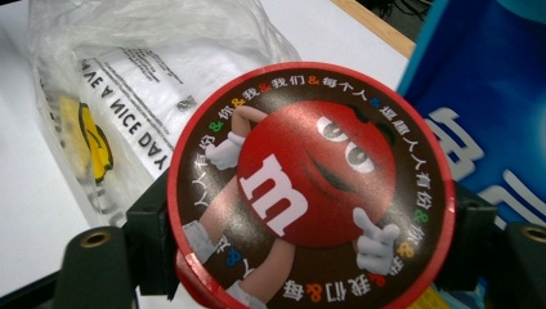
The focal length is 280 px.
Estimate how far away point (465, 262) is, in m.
0.071
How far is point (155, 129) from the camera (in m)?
0.298
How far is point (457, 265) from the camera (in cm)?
7.2
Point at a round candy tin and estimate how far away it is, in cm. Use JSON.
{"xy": [309, 187], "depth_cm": 7.0}
